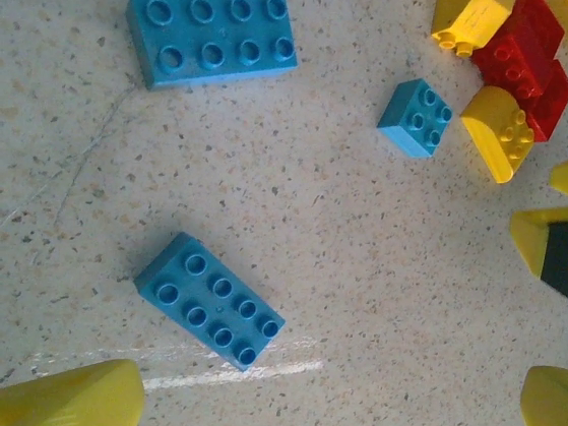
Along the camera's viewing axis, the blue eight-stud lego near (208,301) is 0.174 m out.
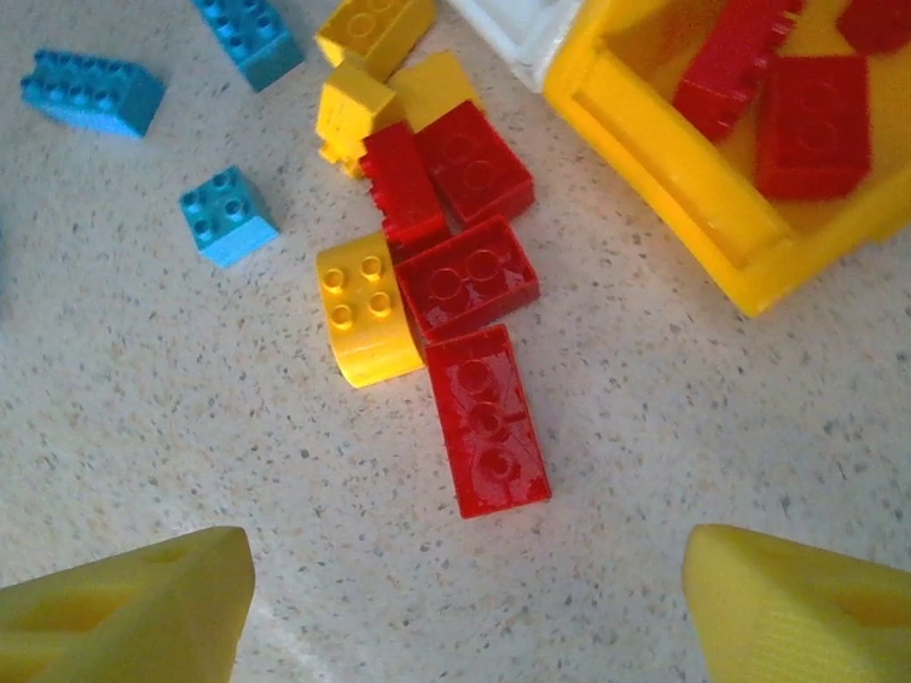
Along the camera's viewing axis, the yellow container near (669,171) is 0.191 m out.
